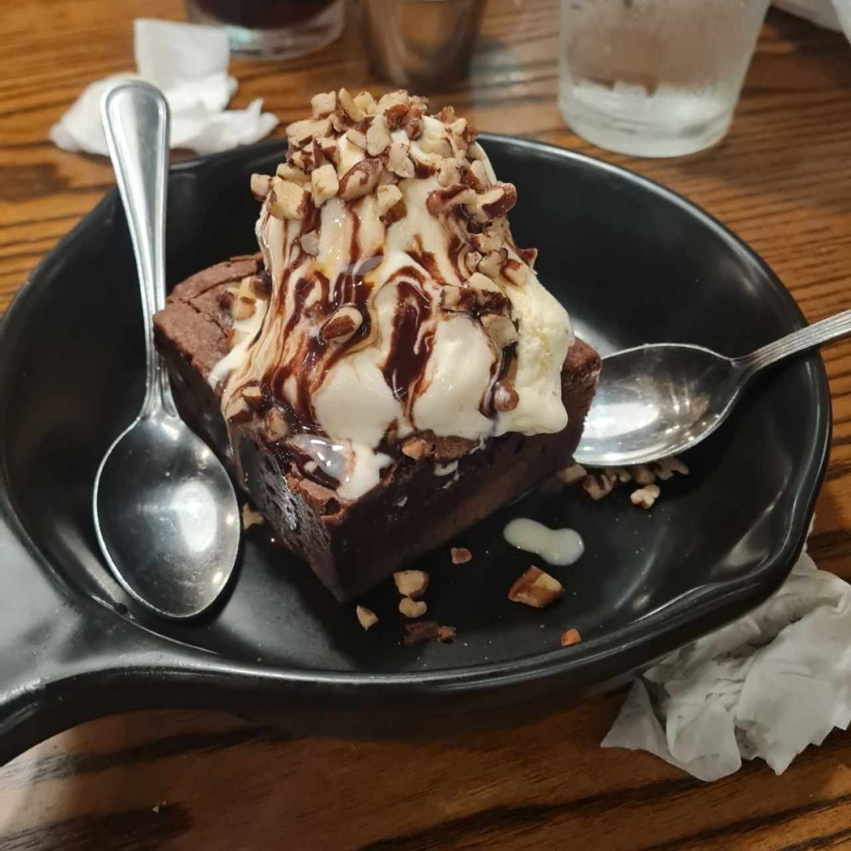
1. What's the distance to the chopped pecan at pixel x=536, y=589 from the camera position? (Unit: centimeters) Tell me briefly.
Somewhere near 30.5 centimetres.
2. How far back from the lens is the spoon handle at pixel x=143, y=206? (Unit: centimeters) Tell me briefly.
Depth: 34.1 centimetres.
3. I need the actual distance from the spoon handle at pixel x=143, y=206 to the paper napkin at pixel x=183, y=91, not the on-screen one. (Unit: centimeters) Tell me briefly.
About 12.7 centimetres apart.
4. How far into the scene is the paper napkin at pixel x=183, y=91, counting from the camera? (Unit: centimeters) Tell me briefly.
45.2 centimetres.
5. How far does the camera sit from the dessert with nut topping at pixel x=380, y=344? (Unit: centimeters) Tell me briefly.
It's 28.5 centimetres away.
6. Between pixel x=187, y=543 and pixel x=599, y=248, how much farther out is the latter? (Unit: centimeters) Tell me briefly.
That's about 5.6 centimetres.
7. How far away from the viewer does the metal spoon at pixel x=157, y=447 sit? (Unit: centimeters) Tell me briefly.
I'd estimate 32.4 centimetres.
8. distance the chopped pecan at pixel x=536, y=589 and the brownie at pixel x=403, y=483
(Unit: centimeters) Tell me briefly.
Just about 4.4 centimetres.
